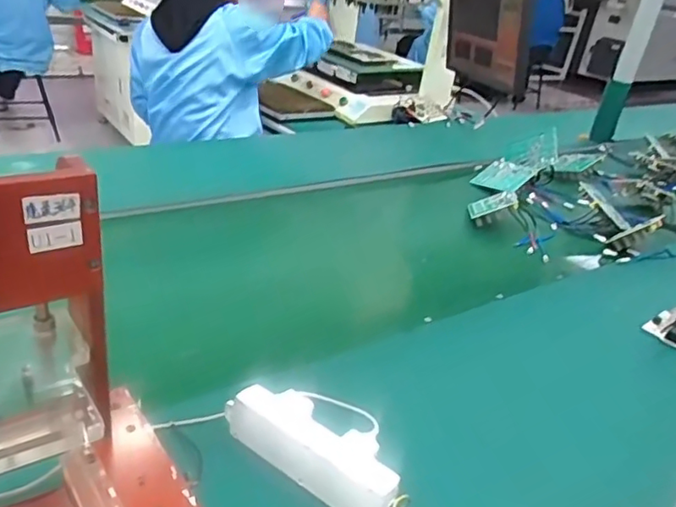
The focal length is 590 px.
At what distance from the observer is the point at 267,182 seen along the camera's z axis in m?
1.717

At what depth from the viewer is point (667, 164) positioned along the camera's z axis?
1578 millimetres

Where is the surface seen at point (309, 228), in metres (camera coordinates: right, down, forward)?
(-0.084, -0.070, 1.668)

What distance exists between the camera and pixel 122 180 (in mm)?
1779

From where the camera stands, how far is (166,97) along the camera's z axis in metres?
1.646

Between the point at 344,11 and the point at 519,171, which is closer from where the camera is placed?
the point at 519,171

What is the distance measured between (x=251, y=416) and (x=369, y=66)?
164.3 cm

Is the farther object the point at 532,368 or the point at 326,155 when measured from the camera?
the point at 326,155

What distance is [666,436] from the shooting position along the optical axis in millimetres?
974

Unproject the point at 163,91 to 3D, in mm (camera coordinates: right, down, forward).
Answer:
(-489, -449, 1644)

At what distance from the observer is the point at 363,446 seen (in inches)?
21.35

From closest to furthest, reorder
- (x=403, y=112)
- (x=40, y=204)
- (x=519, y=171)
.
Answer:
(x=40, y=204)
(x=519, y=171)
(x=403, y=112)

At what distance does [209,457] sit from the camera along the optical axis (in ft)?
1.733

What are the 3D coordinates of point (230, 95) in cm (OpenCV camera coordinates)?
(-29.6, -43.0, 162.2)

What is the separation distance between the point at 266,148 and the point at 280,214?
190 millimetres

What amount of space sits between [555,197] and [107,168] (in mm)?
1264

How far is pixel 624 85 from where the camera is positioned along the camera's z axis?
1.713 meters

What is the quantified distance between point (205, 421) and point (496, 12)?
1.382m

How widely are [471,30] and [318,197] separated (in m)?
0.624

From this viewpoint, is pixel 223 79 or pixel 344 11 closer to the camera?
pixel 223 79

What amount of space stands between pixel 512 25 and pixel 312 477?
49.74 inches

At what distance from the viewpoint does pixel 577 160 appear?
149.3 cm

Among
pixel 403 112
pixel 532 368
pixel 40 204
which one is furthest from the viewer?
pixel 403 112
